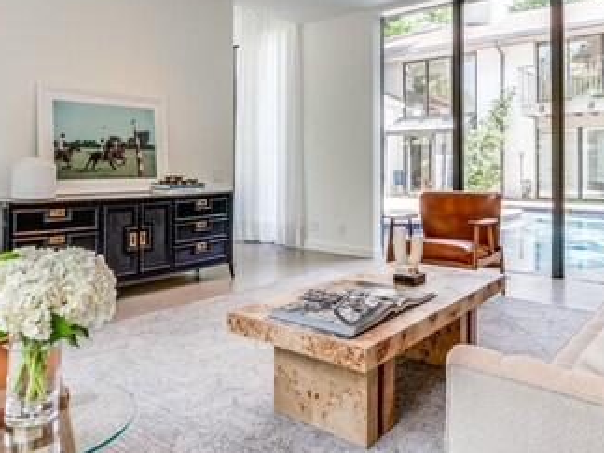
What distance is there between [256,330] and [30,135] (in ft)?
9.27

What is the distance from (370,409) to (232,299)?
2.15 m

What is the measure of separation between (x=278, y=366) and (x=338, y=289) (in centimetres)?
44

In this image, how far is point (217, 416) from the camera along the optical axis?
2.23 m

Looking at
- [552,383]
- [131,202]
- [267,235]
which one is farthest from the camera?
[267,235]

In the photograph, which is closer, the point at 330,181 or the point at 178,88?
the point at 178,88

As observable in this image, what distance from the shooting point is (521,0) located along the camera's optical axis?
4.67 meters

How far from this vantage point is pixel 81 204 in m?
3.63

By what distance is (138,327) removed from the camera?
3328 millimetres

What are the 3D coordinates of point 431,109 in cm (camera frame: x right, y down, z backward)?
(139, -128, -538)

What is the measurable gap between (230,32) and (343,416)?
4262 millimetres

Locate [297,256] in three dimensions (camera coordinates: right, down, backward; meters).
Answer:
(-0.05, 0.31, -5.87)

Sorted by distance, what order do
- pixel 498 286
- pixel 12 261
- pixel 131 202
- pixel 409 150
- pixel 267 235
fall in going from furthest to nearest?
pixel 267 235, pixel 409 150, pixel 131 202, pixel 498 286, pixel 12 261

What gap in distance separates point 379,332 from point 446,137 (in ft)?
12.5

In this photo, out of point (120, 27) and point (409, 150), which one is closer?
point (120, 27)

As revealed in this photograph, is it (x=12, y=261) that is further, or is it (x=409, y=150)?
(x=409, y=150)

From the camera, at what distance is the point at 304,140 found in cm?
624

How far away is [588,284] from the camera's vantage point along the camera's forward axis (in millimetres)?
4457

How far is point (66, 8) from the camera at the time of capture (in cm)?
393

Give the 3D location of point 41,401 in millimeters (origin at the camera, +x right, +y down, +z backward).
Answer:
(-643, 424, -1334)

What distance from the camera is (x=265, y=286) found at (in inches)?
174

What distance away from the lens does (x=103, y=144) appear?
4250 millimetres

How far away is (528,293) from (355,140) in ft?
8.31
